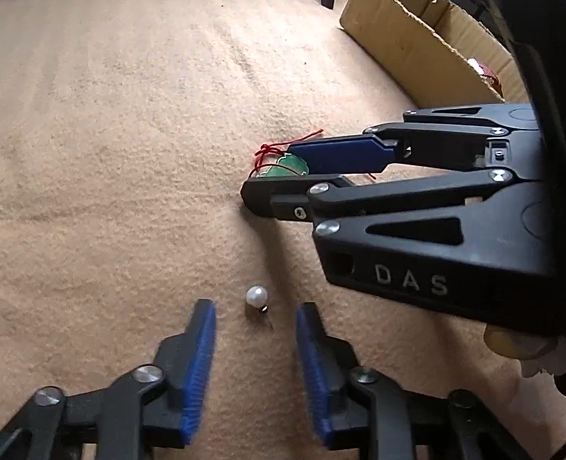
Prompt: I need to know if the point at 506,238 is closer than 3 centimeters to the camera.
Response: no

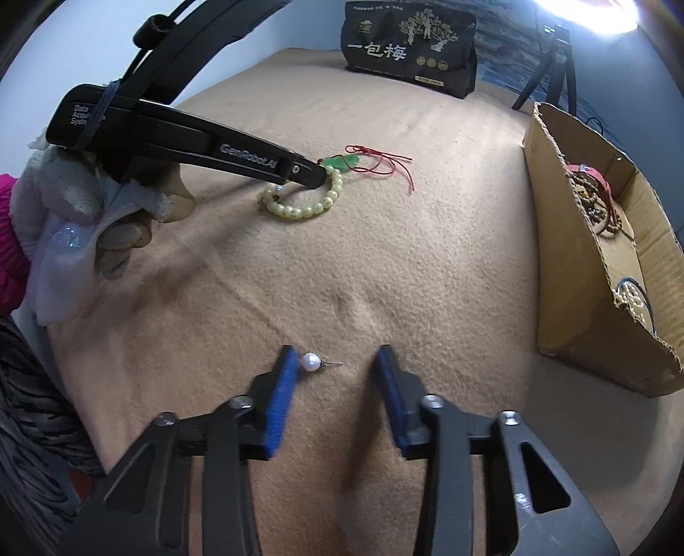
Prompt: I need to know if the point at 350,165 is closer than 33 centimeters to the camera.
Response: yes

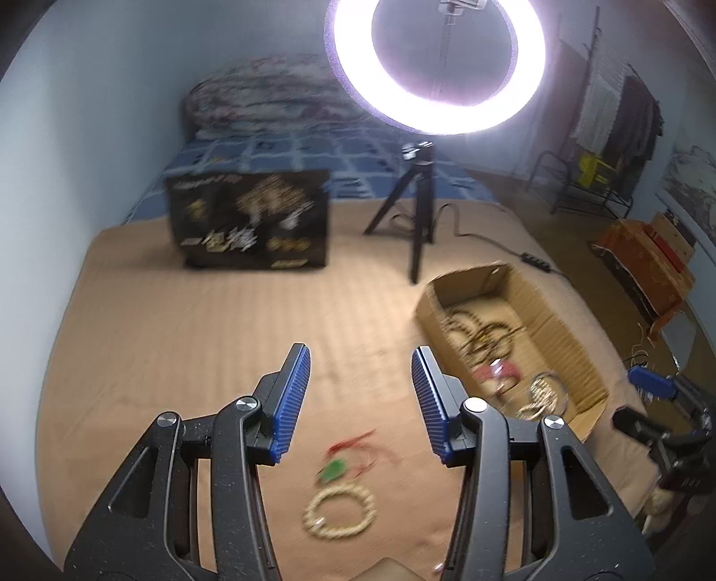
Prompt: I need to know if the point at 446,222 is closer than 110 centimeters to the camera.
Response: yes

